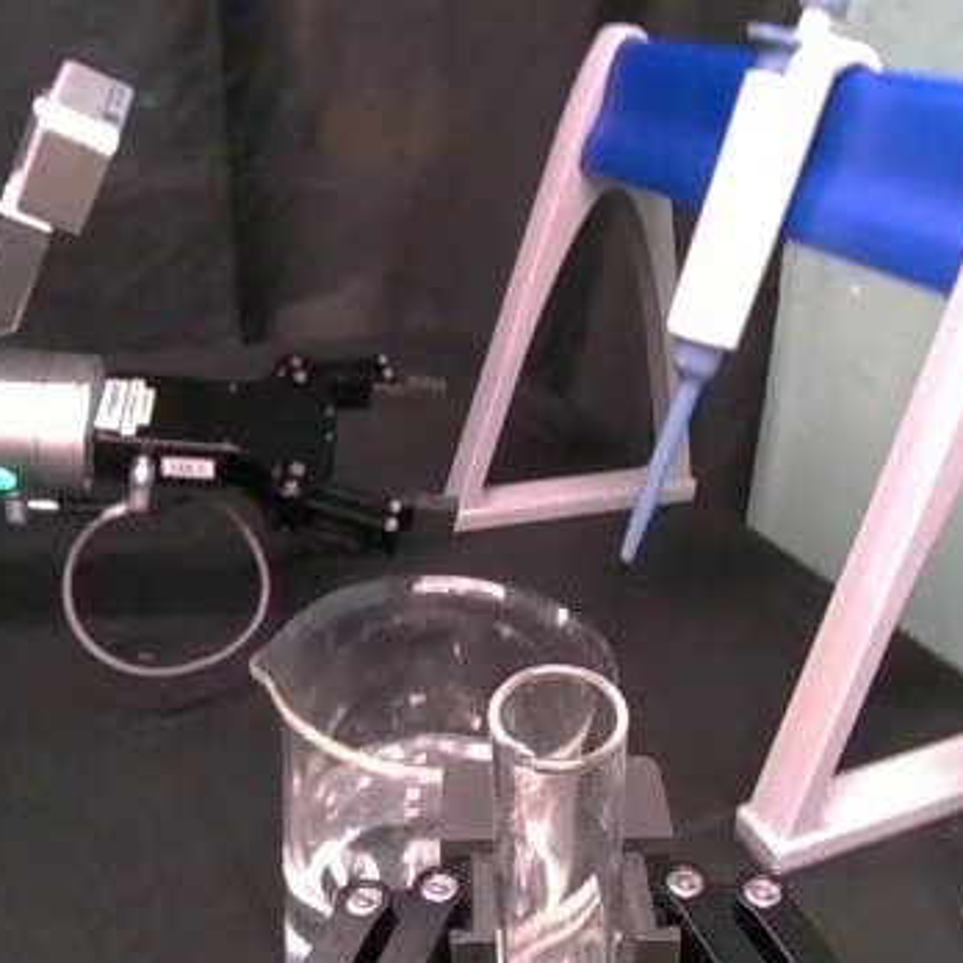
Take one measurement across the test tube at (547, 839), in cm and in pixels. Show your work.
Real span ≈ 1.6 cm
Edge pixels: (496, 839), (621, 839)
Span in the image = 621 − 496 = 125 px
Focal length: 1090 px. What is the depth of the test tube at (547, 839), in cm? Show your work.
Distance = focal length × real span ÷ span in the image = 1090 × 1.6 ÷ 125 = 14.0 cm
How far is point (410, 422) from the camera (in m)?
0.774
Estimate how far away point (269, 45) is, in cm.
82.5
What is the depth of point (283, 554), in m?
0.577
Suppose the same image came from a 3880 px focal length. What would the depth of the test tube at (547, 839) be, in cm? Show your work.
Distance = focal length × real span ÷ span in the image = 3880 × 1.6 ÷ 125 = 49.7 cm
